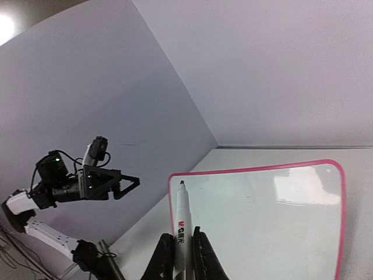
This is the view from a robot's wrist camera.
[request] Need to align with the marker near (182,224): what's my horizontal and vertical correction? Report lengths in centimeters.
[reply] Go 0.2 centimetres left and 0.9 centimetres up.
